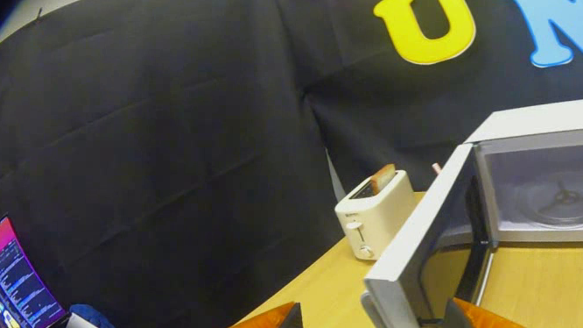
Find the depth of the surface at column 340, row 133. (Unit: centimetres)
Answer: 110.1
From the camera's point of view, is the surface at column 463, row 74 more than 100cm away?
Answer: No
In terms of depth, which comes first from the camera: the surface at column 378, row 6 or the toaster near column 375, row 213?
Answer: toaster near column 375, row 213
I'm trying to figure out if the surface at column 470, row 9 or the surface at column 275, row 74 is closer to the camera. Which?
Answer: surface at column 470, row 9
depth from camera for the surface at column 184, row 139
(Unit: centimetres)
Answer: 91.7
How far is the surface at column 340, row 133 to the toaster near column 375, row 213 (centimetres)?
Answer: 60.1
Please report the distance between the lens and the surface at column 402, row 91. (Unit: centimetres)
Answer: 83.2
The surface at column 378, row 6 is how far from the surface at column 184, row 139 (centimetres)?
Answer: 79.0
